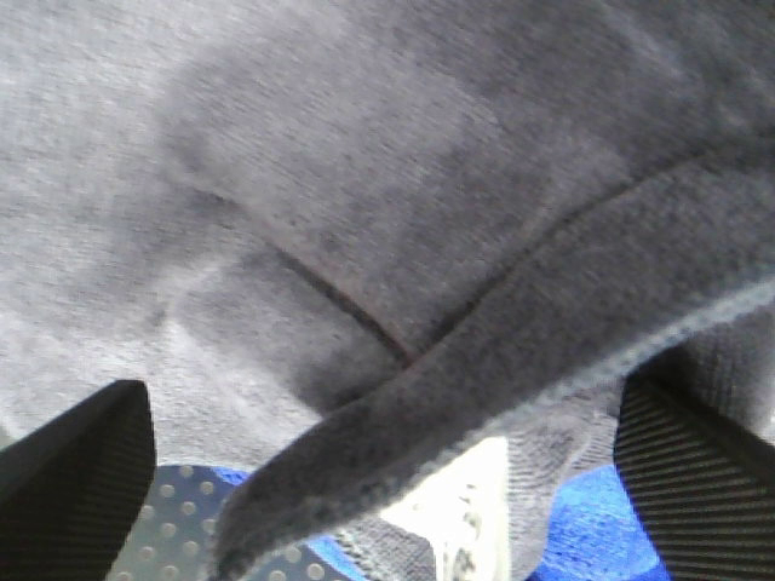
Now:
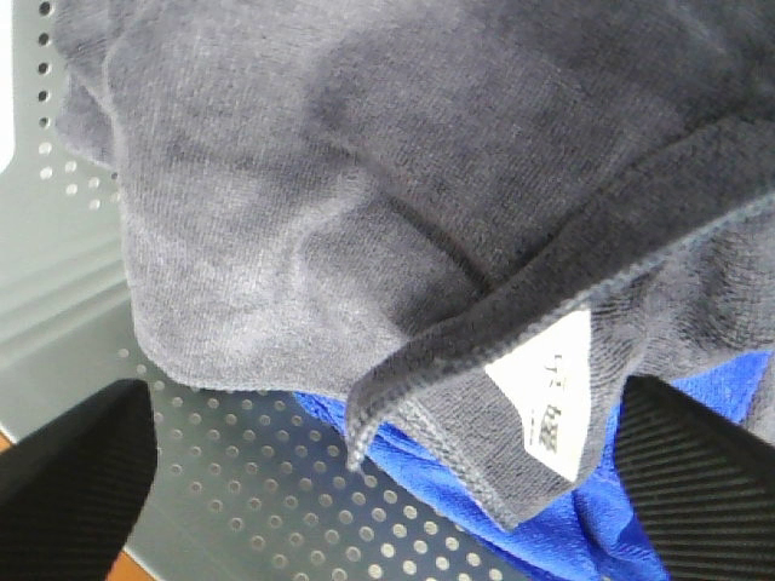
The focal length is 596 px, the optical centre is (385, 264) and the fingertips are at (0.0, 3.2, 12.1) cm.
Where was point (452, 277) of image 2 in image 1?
[361, 343]
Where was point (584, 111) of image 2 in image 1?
[502, 152]
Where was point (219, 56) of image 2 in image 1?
[29, 83]
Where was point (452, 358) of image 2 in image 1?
[330, 494]
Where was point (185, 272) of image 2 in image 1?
[28, 346]
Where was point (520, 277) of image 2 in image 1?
[432, 359]
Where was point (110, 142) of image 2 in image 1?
out of view
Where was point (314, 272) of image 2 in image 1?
[194, 338]
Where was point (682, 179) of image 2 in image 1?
[627, 250]
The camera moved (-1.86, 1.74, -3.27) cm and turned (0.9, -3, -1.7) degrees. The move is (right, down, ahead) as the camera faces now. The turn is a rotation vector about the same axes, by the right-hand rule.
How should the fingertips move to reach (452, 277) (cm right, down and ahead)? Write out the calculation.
In image 1: (361, 343)
Lens distortion: small
Without the rotation = (361, 343) rotated by (-0.9, 3, 1.7) degrees = (390, 352)
Parallax in y = 352 - 277 = 75 px
Pixels from centre = 352 - 264 = 88 px
Depth = (focal length * move down - pixels from centre * move ahead) / parallax = (596 * 1.74 - 88 * (-3.27)) / 75 = (1037.04 - (-287.76)) / 75 = 1324.8 / 75 = 17.7 cm
Right of the camera = (x - centre x) * depth / focal length = (452 - 385) * 17.7 / 596 = 2.0 cm
Down from the camera = (y - centre y) * depth / focal length = (277 - 264) * 17.7 / 596 = 0.4 cm
Offset = (right, down, depth) - fingertips = (2.0, 0.4, 17.7) - (0.0, 3.2, 12.1) = (2.0, -2.8, 5.6) cm
Would closing now pinch that exact spot? no
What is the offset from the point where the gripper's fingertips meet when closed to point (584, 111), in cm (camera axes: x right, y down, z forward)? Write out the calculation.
In image 1: (502, 152)
Lens distortion: small
Without the rotation = (502, 152) rotated by (-0.9, 3, 1.7) degrees = (538, 164)
Parallax in y = 164 - 111 = 53 px
Pixels from centre = 164 - 264 = -100 px
Depth = (focal length * move down - pixels from centre * move ahead) / parallax = (596 * 1.74 - (-100) * (-3.27)) / 53 = (1037.04 - 327) / 53 = 710.04 / 53 = 13.4 cm
Right of the camera = (x - centre x) * depth / focal length = (584 - 385) * 13.4 / 596 = 4.5 cm
Down from the camera = (y - centre y) * depth / focal length = (111 - 264) * 13.4 / 596 = -3.4 cm
Offset = (right, down, depth) - fingertips = (4.5, -3.4, 13.4) - (0.0, 3.2, 12.1) = (4.5, -6.6, 1.3) cm
Would closing now pinch that exact spot? no
